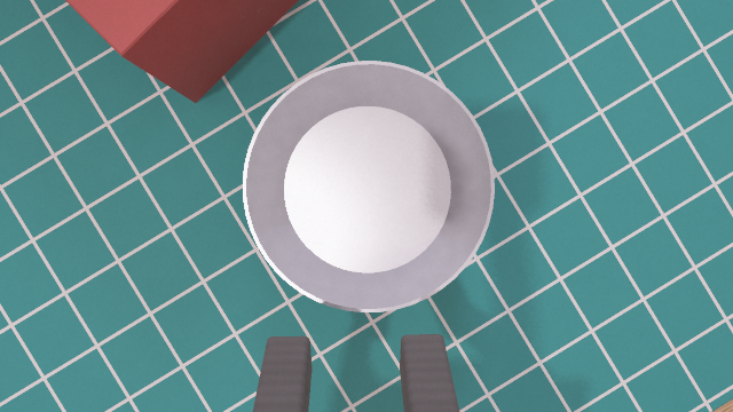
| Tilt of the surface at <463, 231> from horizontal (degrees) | 72 |
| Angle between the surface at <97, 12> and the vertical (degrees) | 90 |
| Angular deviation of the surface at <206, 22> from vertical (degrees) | 0 |
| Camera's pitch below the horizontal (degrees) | 89 |
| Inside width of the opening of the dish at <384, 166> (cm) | 7.8 |
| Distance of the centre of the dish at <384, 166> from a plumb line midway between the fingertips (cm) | 4.1 |
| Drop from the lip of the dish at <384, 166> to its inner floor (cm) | 2.5 |
